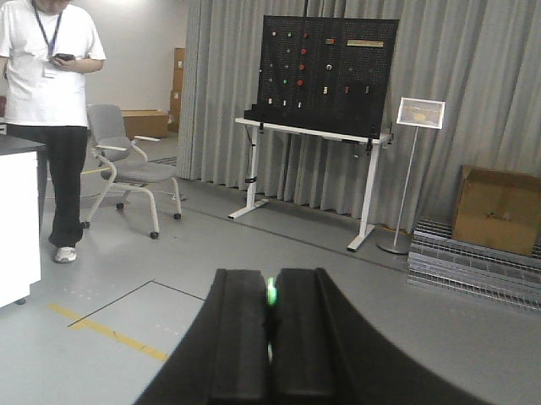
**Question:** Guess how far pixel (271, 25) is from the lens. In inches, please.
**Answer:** 121.3 inches.

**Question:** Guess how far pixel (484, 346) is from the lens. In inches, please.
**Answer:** 81.3 inches.

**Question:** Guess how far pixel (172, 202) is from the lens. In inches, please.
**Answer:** 147.3 inches.

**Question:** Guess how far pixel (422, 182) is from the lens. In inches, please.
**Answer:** 135.5 inches.

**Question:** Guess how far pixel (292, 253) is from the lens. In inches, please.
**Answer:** 114.9 inches.

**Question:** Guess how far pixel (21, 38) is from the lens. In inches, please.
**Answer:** 76.3 inches.

